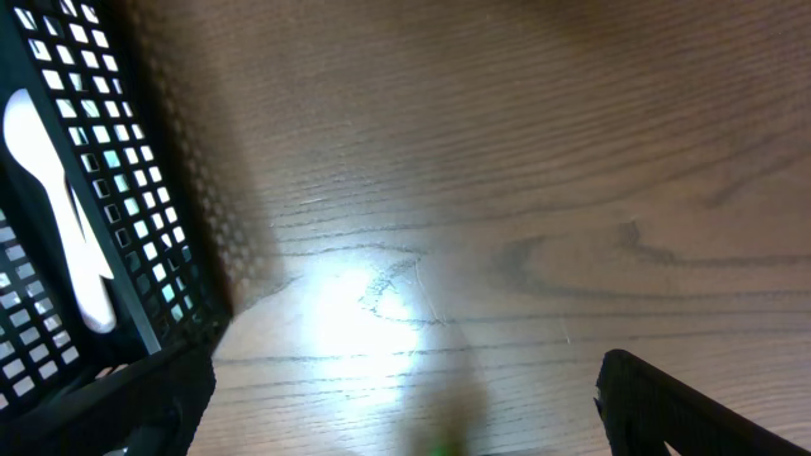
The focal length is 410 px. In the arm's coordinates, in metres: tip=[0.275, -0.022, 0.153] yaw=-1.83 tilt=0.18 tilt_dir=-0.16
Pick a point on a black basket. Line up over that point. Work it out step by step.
Black basket: pixel (117, 162)
Where the gripper would land: (408, 215)
Offset right in the picture ~ -0.141 m
Offset up in the picture ~ 0.038 m
Picture right, in the arm's axes = (cos(yaw), sin(yaw)) = (cos(-1.83), sin(-1.83)) = (-0.256, -0.967)
Picture up, in the arm's axes = (-sin(yaw), cos(yaw)) = (0.967, -0.256)
Move = offset right * picture right + offset up * picture up = -0.141 * (-0.256, -0.967) + 0.038 * (0.967, -0.256) = (0.073, 0.127) m
Goal = tip + move = (0.275, -0.022) + (0.073, 0.127) = (0.348, 0.105) m
Distance to move = sqrt(0.073**2 + 0.127**2) = 0.146 m
Lined up to begin with (within 0.02 m)? 0.146 >= 0.02, so no
